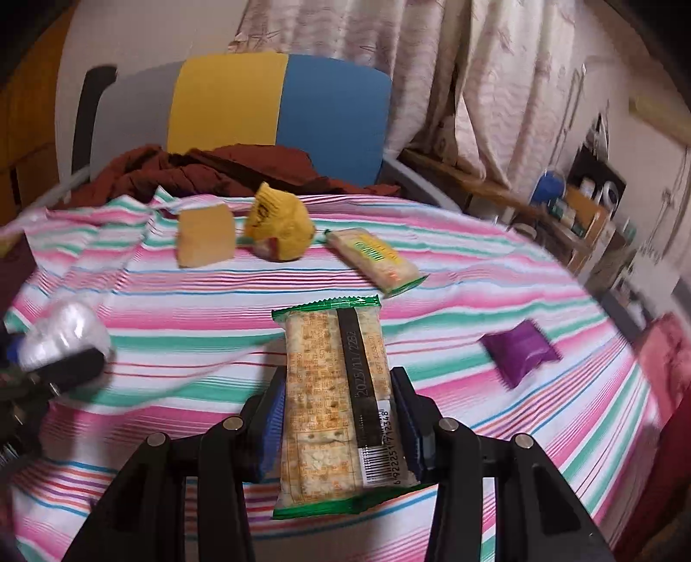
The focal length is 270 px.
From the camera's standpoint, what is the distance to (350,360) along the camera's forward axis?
4.43 inches

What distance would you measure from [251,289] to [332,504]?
0.176 m

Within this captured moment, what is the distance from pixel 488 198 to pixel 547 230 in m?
0.887

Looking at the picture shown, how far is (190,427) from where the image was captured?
0.376 feet

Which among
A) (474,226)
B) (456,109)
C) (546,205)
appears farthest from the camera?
(546,205)

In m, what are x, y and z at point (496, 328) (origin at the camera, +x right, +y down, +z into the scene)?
(0.159, 0.027, 0.235)

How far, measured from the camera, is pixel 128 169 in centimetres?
37.9

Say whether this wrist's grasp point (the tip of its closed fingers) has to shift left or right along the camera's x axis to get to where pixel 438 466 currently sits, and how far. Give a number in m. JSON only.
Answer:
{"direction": "right", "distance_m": 0.028}

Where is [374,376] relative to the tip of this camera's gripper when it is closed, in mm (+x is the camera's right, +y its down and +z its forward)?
(14, -5, -21)

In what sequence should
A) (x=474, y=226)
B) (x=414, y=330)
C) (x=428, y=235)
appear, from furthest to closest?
(x=474, y=226), (x=428, y=235), (x=414, y=330)

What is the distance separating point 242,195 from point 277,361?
36.5 cm

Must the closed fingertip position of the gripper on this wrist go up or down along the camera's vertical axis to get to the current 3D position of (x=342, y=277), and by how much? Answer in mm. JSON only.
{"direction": "up", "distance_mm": 60}

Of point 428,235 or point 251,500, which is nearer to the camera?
point 251,500

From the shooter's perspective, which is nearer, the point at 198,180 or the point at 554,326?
the point at 554,326

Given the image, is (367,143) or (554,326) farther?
(367,143)

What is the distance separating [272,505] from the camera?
9.7 centimetres

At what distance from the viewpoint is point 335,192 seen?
0.441 meters

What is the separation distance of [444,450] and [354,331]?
0.070 m

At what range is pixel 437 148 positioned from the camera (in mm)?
986

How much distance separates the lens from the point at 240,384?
0.144 m

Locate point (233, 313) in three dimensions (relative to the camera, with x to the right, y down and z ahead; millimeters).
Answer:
(-79, 8, 188)

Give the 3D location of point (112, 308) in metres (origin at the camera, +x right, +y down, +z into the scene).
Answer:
(-0.181, 0.005, 0.155)

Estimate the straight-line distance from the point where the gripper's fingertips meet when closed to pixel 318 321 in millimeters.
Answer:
29

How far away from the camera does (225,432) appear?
0.071 metres

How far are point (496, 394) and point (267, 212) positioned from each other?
0.244 m

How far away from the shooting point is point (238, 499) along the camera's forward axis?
0.160 ft

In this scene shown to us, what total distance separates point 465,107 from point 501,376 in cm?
111.4
